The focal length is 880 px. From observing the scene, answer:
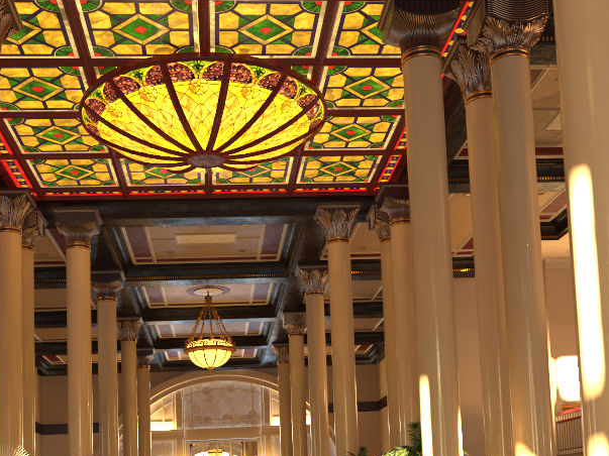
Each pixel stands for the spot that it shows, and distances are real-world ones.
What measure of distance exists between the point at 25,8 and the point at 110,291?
8348 mm

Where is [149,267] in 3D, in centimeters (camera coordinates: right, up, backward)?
(-304, -79, -1752)

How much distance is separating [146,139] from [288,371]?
1484cm

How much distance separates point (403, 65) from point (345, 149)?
13.4 ft

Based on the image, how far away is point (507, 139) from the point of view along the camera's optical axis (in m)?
8.25

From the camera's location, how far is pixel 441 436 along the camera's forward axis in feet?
24.1

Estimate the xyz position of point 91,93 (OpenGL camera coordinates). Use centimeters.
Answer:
(-241, 146, -1037)

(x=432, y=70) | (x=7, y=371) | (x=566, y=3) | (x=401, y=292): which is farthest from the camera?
(x=401, y=292)

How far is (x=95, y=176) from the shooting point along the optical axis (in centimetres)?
1300

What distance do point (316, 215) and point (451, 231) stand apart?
139 inches

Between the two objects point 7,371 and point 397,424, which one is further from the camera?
point 397,424

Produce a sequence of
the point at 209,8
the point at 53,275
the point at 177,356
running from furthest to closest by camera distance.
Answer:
the point at 177,356
the point at 53,275
the point at 209,8

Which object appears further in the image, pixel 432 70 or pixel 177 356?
pixel 177 356

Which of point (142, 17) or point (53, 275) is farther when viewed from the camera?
point (53, 275)

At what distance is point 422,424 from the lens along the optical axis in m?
7.48

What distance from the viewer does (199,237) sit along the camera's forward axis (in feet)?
52.6

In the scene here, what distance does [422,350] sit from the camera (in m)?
7.63

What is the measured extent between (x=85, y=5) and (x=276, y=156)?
344cm

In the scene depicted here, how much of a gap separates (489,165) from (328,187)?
16.3ft

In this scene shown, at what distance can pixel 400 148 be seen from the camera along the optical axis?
41.5 ft

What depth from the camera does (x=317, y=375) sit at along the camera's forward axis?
1645 cm

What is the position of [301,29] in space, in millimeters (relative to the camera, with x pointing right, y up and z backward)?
(-63, 1963, -9566)

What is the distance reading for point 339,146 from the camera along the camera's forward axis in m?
12.5
